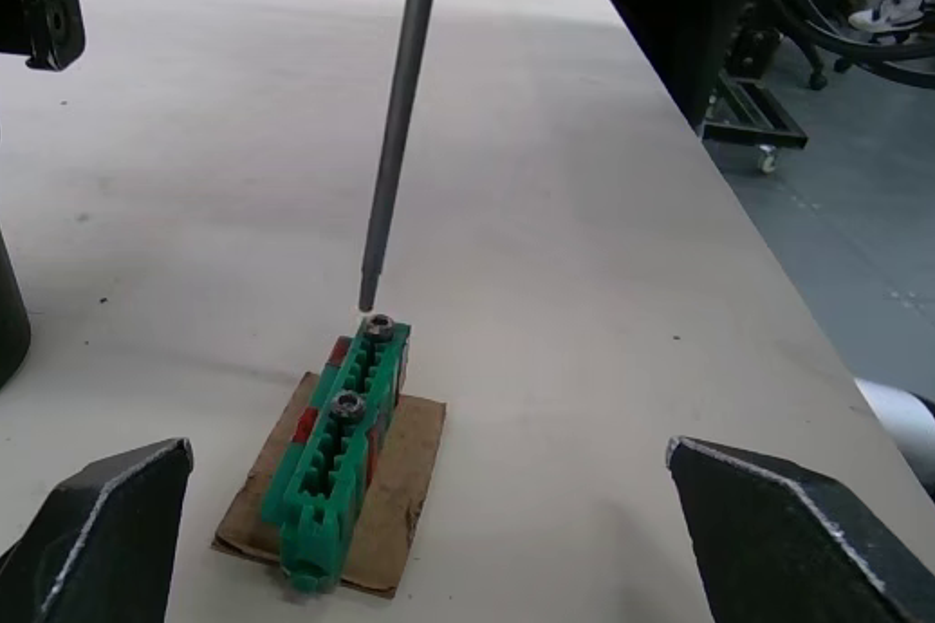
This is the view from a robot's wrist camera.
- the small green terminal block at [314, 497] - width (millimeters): 13
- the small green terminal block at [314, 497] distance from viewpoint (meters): 0.10
